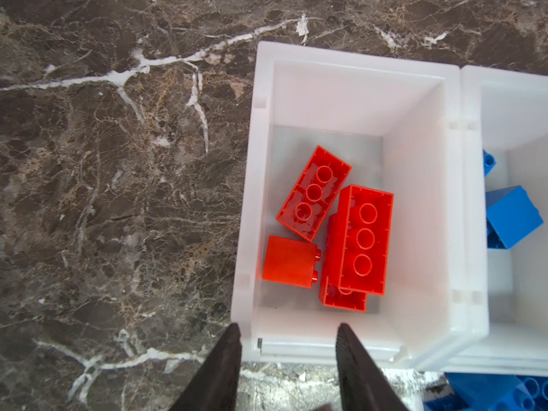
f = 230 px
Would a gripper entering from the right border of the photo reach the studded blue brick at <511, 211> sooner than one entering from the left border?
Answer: yes
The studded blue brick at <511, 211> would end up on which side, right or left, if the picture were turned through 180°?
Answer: left
